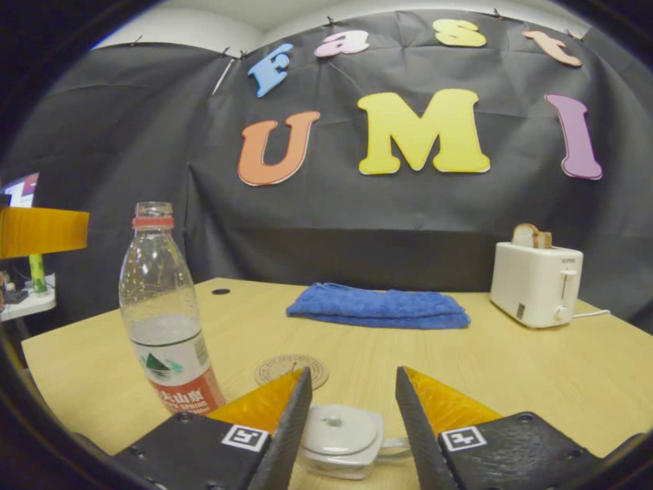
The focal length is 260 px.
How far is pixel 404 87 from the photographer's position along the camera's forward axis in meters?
0.607

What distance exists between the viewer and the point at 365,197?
662 millimetres

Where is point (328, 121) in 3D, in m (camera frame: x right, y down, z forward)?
(-0.004, -0.459, 0.730)

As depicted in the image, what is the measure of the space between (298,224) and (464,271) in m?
0.492

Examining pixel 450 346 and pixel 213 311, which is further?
pixel 213 311

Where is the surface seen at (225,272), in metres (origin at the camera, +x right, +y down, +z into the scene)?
(-0.386, 0.114, 0.898)

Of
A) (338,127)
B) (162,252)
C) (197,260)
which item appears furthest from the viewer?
(197,260)

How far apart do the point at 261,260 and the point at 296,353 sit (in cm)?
52.6

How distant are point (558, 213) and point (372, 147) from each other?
0.549m

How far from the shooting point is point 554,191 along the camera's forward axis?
419 millimetres

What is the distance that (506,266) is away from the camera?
43.0 centimetres

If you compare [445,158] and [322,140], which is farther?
[322,140]

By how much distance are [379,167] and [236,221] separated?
0.523 meters

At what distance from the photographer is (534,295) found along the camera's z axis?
0.315 m

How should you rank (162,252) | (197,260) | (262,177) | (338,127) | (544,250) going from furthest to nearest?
(197,260) > (262,177) > (338,127) > (544,250) > (162,252)

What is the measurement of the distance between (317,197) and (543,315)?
655mm

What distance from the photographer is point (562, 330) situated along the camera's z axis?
27.2 centimetres

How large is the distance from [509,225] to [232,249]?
2.906 feet

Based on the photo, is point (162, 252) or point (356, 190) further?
point (356, 190)

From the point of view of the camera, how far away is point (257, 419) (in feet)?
0.259

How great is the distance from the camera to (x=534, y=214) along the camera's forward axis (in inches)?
18.14

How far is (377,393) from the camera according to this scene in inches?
9.00

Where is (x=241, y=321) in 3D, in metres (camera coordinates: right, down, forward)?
(-0.175, 0.171, 0.465)
